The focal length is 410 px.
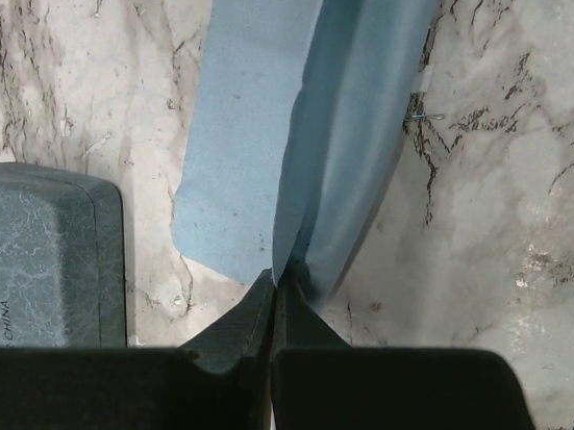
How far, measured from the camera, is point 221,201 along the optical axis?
6.19 inches

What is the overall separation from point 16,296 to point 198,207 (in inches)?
3.18

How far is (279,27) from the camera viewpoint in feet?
0.44

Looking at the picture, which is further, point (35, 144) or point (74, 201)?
point (35, 144)

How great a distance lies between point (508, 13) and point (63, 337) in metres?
0.19

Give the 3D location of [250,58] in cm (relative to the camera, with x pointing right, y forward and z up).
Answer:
(-1.2, 14.0, 5.3)

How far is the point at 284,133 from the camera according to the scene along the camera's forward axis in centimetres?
14.1

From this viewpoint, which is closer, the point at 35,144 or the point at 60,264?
the point at 60,264

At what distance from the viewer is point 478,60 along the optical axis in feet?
0.38

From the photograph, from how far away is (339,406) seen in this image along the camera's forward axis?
0.03 metres

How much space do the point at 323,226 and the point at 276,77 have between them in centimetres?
5.2

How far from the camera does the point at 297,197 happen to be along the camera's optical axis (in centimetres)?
14.1

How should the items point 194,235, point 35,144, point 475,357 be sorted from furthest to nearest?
point 35,144 → point 194,235 → point 475,357

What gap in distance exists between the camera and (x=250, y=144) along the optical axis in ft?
0.48

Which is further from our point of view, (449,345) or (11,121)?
(11,121)

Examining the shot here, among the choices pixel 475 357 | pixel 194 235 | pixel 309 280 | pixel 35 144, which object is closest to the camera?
pixel 475 357

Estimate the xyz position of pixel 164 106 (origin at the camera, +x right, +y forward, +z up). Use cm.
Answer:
(-4.7, 15.8, 4.1)

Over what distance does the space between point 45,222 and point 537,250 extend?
16.4cm

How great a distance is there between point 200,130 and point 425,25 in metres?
0.08

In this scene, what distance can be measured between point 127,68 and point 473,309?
153 millimetres

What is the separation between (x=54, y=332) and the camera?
0.524 feet

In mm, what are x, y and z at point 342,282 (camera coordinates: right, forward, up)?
(20, 147, -24)

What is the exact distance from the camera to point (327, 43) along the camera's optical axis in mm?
129
